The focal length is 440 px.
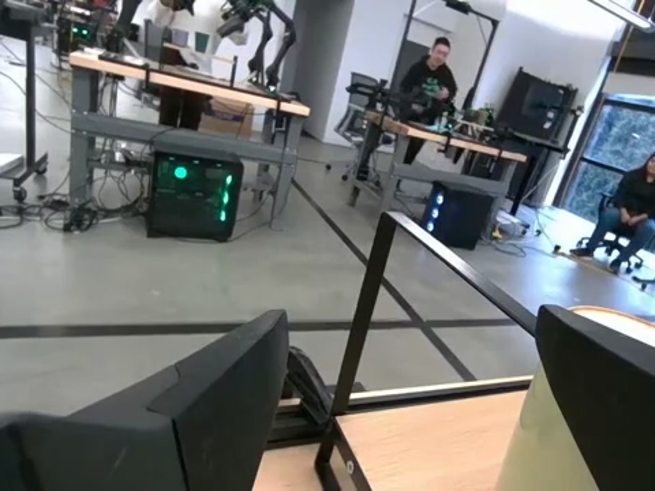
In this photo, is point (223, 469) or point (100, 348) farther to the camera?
point (100, 348)

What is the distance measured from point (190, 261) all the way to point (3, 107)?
2.064 metres

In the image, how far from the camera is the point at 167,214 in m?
2.462

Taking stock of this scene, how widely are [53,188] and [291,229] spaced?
138.8 centimetres

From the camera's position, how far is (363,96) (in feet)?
12.550

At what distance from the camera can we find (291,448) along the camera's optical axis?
0.299 m

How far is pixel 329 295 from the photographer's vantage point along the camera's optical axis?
230.6 centimetres

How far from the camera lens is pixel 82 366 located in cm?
148.3

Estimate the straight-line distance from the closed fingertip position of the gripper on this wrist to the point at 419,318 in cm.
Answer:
222.5

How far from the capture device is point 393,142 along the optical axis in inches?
138.69

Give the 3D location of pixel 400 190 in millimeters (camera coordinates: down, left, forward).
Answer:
(-487, -650, 3858)

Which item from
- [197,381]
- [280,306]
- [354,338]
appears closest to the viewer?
[197,381]

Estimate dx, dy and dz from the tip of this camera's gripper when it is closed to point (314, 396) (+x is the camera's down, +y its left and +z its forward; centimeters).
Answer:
(8.5, 2.9, 20.2)

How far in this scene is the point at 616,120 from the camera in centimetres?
455.3

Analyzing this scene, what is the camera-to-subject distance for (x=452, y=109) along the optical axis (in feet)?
11.132

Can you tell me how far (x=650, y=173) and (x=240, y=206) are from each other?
334.2cm

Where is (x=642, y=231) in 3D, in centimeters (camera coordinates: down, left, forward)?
(-12.4, -268.2, 350.4)

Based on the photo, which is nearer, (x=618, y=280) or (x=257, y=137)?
(x=257, y=137)

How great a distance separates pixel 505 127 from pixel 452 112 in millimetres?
441

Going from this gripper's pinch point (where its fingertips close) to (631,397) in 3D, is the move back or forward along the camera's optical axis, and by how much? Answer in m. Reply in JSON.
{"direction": "back", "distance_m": 0.040}

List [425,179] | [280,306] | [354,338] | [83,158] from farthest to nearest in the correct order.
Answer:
1. [425,179]
2. [83,158]
3. [280,306]
4. [354,338]

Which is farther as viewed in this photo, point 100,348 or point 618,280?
point 618,280

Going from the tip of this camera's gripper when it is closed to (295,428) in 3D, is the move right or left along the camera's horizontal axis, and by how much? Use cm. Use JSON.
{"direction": "left", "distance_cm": 4.2}

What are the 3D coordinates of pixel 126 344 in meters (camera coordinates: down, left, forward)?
(0.350, 0.705, 1.625)

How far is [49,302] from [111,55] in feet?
4.621

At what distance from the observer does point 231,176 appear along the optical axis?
249.8 cm

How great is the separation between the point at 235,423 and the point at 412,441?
231mm
